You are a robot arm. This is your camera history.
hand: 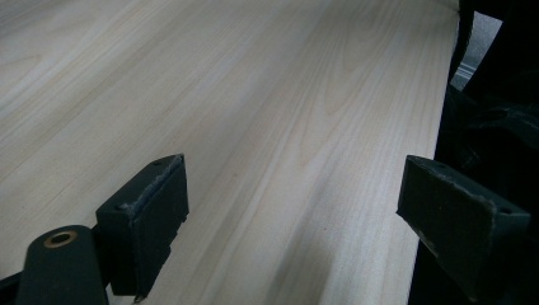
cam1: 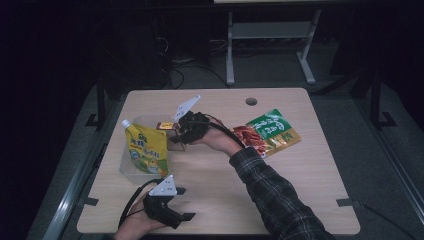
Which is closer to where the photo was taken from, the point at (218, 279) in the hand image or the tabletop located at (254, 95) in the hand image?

point at (218, 279) in the hand image

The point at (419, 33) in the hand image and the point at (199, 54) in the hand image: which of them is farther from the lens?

point at (419, 33) in the hand image

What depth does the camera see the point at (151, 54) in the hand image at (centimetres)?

17.4

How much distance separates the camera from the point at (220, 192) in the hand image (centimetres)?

13.7

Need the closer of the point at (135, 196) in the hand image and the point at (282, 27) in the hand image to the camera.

point at (135, 196) in the hand image

